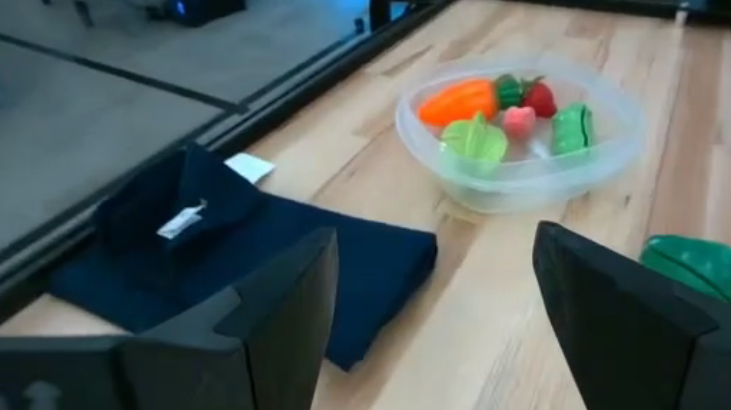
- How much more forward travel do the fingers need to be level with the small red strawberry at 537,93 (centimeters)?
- approx. 31.1 centimeters
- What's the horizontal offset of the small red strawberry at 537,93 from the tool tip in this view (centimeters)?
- right by 11.8 centimeters
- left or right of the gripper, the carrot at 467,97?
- right
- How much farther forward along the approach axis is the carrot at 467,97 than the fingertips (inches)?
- approx. 11.6 inches
